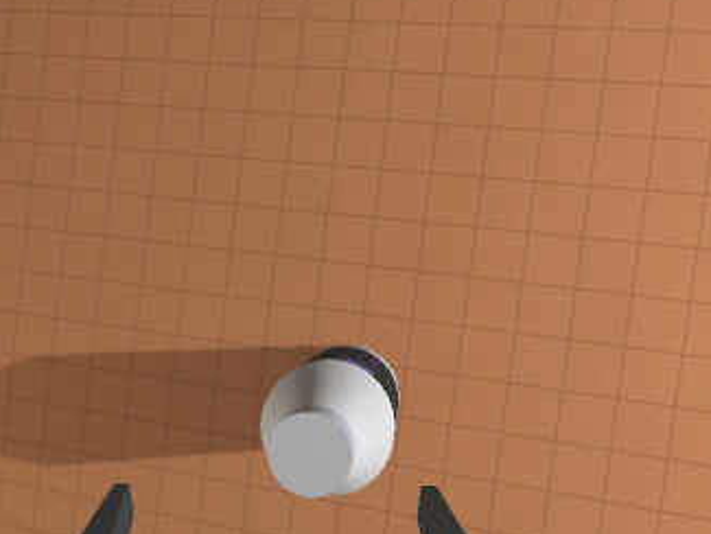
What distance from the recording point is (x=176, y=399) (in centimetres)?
36.3

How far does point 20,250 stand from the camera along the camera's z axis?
1.233 feet

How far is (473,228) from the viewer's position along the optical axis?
1.156ft

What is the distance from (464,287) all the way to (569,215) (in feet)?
0.214

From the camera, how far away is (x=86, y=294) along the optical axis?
0.371m

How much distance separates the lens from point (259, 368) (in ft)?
1.179

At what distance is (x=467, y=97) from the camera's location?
35.6cm

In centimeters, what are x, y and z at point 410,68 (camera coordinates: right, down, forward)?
(2.9, -10.9, 35.9)

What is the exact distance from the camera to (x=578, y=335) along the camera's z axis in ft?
1.133

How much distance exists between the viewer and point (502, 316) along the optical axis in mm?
349

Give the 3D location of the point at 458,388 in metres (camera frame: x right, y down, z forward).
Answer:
(0.055, 0.067, 0.349)

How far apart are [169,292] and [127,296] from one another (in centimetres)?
2.7

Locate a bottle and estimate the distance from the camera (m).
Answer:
[320,434], 0.216 m
